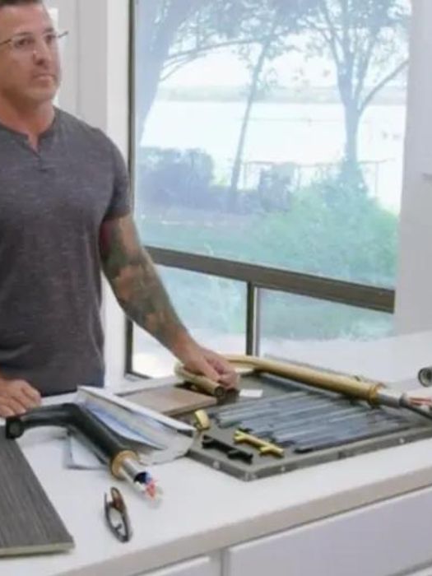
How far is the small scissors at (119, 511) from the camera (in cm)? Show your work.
Edges: (110, 487), (125, 543)
True size across the view ≈ 7.5 cm
Size in the image = √((125 − 110)² + (543 − 487)²) = 58 px
Focal length ≈ 1100 px
Depth = focal length × true size / size in the image = 1100 × 7.5 / 58 = 142.2 cm
